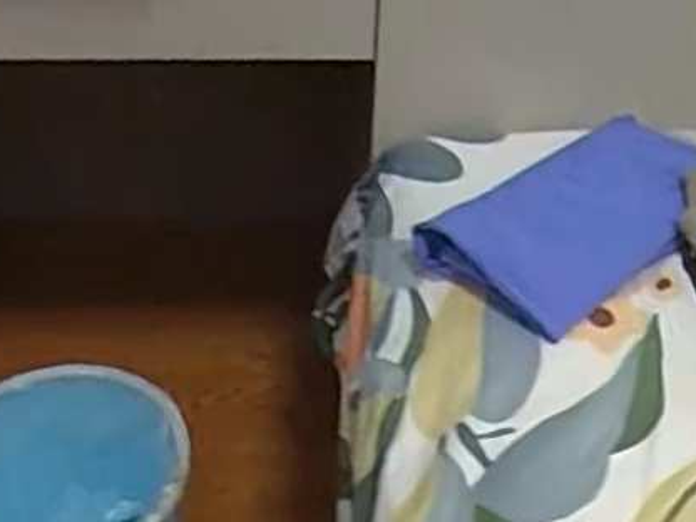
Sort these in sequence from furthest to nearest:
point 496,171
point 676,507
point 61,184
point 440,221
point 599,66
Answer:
point 61,184 → point 599,66 → point 496,171 → point 440,221 → point 676,507

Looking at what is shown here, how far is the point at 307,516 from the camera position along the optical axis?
119.0 centimetres

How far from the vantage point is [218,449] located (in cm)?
128.7

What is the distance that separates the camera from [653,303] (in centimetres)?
74.8

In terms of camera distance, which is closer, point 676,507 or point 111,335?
point 676,507

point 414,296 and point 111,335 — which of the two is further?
point 111,335

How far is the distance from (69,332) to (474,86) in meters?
0.70

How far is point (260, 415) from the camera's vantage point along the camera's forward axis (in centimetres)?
136.8

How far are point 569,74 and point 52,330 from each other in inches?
31.28

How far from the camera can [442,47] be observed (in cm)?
94.5

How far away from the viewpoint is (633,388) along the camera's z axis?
68.9 cm

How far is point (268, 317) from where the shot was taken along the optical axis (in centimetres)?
139.7

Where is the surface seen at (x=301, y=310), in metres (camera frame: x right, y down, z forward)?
(-0.064, 0.069, 1.394)

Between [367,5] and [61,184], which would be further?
[61,184]

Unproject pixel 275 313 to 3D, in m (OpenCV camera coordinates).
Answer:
(-0.102, 0.074, 1.398)

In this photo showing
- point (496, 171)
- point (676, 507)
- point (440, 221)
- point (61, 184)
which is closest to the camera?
point (676, 507)

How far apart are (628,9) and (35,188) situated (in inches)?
30.43

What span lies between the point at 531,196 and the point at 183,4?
12.87 inches

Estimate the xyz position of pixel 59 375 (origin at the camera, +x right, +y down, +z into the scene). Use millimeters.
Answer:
(-299, 119, 1042)

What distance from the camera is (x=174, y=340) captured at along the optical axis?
4.565 ft

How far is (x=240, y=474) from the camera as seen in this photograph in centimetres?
126.5

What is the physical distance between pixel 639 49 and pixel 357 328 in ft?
1.42

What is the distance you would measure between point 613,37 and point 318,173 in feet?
1.51
